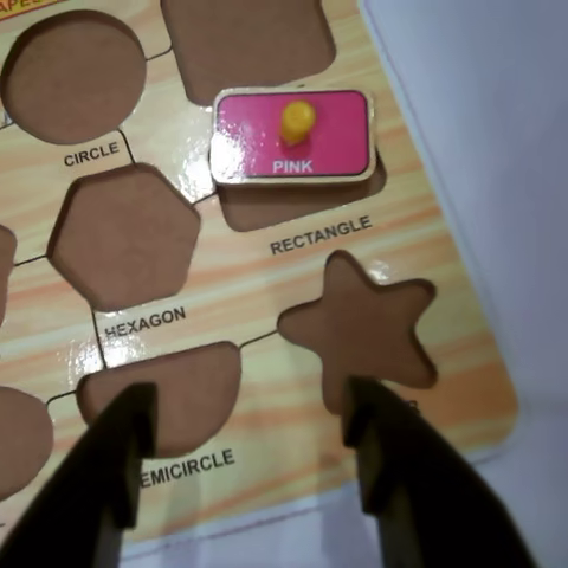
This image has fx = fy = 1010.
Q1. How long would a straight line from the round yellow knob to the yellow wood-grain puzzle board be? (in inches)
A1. 4.9 inches

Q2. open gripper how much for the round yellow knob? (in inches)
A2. 0.6 inches

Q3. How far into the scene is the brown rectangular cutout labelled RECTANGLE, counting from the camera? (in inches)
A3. 17.3 inches

